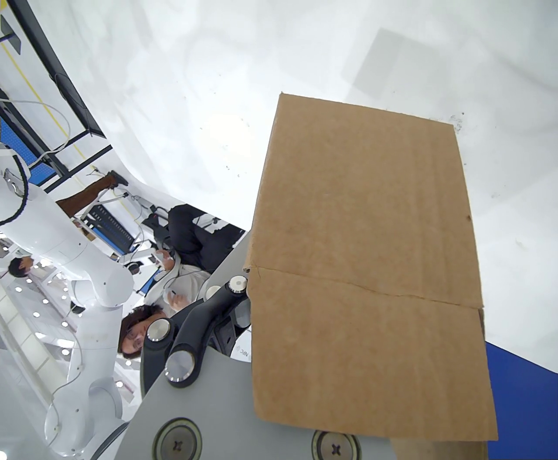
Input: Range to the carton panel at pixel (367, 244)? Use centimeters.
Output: 6.2
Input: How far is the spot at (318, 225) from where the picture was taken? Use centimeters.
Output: 6.5
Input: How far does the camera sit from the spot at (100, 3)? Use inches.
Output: 8.3
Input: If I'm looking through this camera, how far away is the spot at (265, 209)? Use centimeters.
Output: 6.7
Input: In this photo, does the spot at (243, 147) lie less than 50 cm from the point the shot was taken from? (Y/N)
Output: Y
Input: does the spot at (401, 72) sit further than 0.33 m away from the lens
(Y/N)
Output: N
